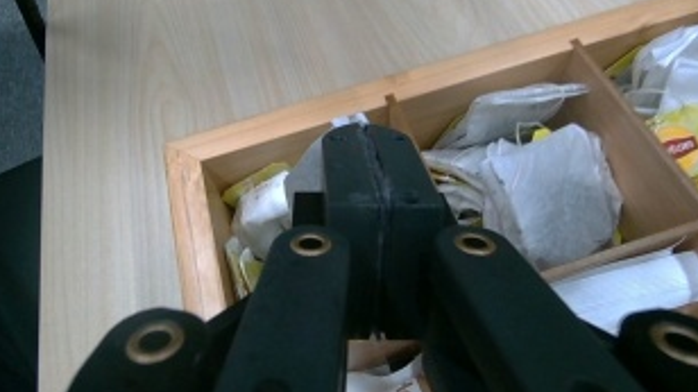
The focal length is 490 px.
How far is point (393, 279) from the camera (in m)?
0.079
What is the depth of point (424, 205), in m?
0.077
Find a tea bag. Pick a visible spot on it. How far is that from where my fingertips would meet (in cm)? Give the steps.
Where the fingertips would meet: pixel (357, 159), depth ≈ 11.2 cm
Tea bag: pixel (501, 109), depth ≈ 16.7 cm
Ahead = object depth - fingertip depth = 16.7 - 11.2 = 5.5 cm
Right of the fingertips ≈ 5.3 cm
Down from the fingertips ≈ -1.4 cm
Total distance = √(ahead² + right² + down²) = √(5.5² + 5.3² + (-1.4)²) = 7.8 cm
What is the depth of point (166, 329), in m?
0.054
